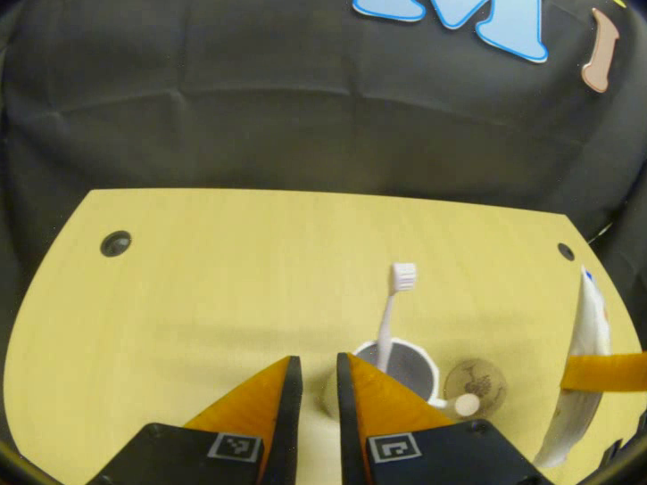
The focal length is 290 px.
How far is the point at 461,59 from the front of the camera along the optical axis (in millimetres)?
402

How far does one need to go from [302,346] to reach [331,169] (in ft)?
1.382

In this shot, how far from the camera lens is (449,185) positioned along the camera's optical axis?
635 mm

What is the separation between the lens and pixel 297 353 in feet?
1.068

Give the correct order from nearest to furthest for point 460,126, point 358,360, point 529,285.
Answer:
point 358,360, point 529,285, point 460,126

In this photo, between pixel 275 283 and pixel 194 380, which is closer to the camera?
pixel 194 380

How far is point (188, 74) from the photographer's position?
0.421 meters

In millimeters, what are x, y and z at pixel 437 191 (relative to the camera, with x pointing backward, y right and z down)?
(-644, 281, -141)

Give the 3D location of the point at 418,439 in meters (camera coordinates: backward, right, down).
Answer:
(-0.068, 0.032, 0.074)

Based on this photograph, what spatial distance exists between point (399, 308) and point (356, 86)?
458 millimetres

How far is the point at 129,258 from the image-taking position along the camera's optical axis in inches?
14.74

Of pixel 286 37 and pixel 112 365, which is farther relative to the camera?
pixel 286 37

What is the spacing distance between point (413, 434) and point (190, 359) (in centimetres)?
30.6

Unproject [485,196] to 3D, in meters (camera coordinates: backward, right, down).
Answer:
(-0.665, 0.437, -0.137)

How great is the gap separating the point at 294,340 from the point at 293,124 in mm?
447

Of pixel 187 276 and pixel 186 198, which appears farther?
pixel 186 198

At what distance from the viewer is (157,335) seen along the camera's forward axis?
0.303 metres

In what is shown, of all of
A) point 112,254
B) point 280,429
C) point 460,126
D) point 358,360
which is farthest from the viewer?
point 460,126

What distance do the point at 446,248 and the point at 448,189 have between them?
0.230m

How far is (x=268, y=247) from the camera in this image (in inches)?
17.38

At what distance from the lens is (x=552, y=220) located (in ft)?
2.157

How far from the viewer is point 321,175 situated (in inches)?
23.72

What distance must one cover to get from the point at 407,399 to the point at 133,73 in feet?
2.327
